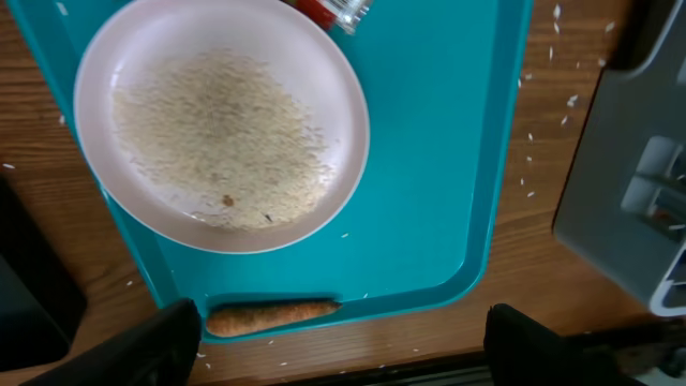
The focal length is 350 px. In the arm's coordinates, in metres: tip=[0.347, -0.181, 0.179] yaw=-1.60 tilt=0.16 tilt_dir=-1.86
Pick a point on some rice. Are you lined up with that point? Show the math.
Rice: at (222, 144)
Going straight down, the gripper lands at: (304, 124)
Offset right in the picture ≈ -0.057 m
Offset up in the picture ≈ -0.009 m
Picture right, in the arm's axes = (cos(yaw), sin(yaw)) = (cos(-1.60), sin(-1.60)) = (-0.029, -1.000)
Picture up, in the arm's axes = (-sin(yaw), cos(yaw)) = (1.000, -0.029)
Move = offset right × picture right + offset up × picture up = -0.057 × (-0.029, -1.000) + (-0.009) × (1.000, -0.029) = (-0.007, 0.057) m
Target = tip + move = (0.347, -0.181) + (-0.007, 0.057) = (0.340, -0.124) m
Length of the move = √((-0.007)² + 0.057²) = 0.057 m
Lined up (within 0.02 m)? 0.057 ≥ 0.02, so no
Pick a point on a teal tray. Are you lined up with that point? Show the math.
Teal tray: at (434, 53)
Going straight down, the gripper lands at: (304, 124)
Offset right in the picture ≈ 0.092 m
Offset up in the picture ≈ 0.047 m
Picture right, in the arm's axes = (cos(yaw), sin(yaw)) = (cos(-1.60), sin(-1.60)) = (-0.029, -1.000)
Picture up, in the arm's axes = (-sin(yaw), cos(yaw)) = (1.000, -0.029)
Move = offset right × picture right + offset up × picture up = 0.092 × (-0.029, -1.000) + 0.047 × (1.000, -0.029) = (0.044, -0.093) m
Target = tip + move = (0.347, -0.181) + (0.044, -0.093) = (0.391, -0.274) m
Length of the move = √(0.044² + (-0.093)²) = 0.103 m
Lined up (within 0.02 m)? 0.103 ≥ 0.02, so no
